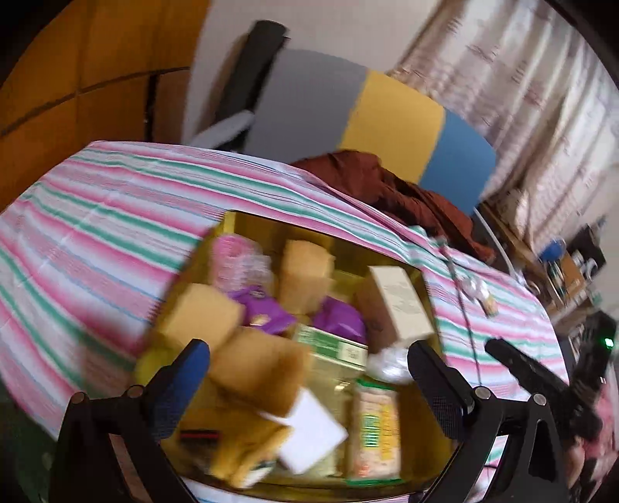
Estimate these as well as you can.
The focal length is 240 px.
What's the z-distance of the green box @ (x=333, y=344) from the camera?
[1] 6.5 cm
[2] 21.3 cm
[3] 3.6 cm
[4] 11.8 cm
2

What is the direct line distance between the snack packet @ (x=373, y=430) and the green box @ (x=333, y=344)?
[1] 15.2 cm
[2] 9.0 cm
2

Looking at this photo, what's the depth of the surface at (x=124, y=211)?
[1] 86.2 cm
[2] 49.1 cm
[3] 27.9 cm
3

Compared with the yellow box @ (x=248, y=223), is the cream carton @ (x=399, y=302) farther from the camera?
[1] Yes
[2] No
2

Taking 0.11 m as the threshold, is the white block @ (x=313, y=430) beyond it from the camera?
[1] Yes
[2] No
1

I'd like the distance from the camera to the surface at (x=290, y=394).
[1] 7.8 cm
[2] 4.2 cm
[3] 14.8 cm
3

